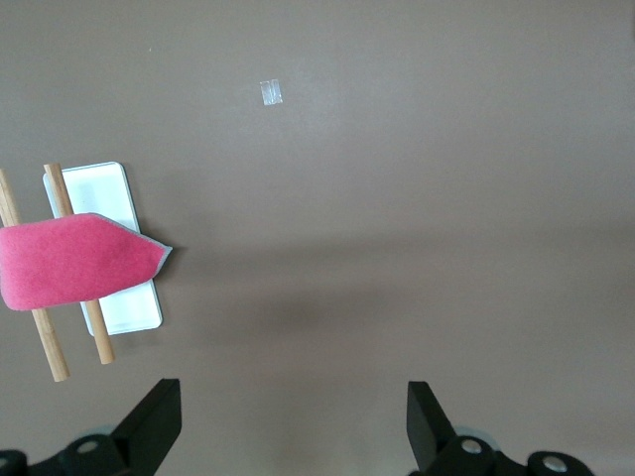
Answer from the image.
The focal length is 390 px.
Prompt: camera to the crimson-pink cloth near 74,263 distance pls
1. 425 mm
2. 624 mm
Response: 1. 425 mm

Prompt: So how far away from us is the small flat white tray near 106,204 in this picture?
1. 233 mm
2. 349 mm
3. 525 mm
4. 155 mm
Response: 3. 525 mm

Prompt: Given 400 mm, is the point at 431,197 nearer the camera than that?
1. Yes
2. No
Response: 2. No

Prompt: Please compute the straight-line distance between the point at 428,292 and the point at 290,417.
1. 475 mm
2. 292 mm
Response: 2. 292 mm

Prompt: What distance separates the point at 161,30 from the camera?
1. 714 mm
2. 328 mm
3. 223 mm
4. 484 mm
Response: 4. 484 mm

